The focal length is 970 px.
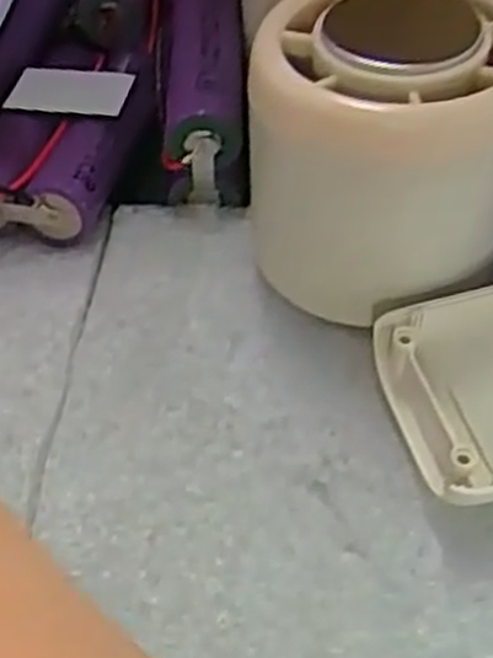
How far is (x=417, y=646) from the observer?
0.172 m

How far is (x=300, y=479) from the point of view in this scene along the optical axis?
0.635 feet

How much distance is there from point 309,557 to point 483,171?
3.09 inches

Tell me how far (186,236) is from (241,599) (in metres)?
0.093

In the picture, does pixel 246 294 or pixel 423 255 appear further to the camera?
pixel 246 294

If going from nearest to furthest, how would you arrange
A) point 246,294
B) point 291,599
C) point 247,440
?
point 291,599, point 247,440, point 246,294

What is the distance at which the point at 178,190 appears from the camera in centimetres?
23.8

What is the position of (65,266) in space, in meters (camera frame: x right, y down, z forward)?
(-0.043, -0.015, 0.227)

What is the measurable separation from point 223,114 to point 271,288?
4.0 centimetres

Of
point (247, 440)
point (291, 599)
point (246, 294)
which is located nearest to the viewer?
point (291, 599)

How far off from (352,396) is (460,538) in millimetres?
37

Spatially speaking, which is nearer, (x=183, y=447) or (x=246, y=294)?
(x=183, y=447)

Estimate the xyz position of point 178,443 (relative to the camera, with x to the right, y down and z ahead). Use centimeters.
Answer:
(-1.4, 2.4, 19.8)

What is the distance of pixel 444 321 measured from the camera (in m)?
0.201

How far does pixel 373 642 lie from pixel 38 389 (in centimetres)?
8.6

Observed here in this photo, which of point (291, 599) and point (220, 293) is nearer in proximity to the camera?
point (291, 599)

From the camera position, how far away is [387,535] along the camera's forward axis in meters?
0.185

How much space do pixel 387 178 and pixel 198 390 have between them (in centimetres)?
6.0

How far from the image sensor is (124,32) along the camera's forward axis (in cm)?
26.5

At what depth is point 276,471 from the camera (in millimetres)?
194

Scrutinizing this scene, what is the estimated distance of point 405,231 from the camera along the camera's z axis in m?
0.191

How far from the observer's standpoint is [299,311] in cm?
21.5

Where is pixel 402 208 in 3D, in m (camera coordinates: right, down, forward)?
(0.029, -0.022, 0.187)
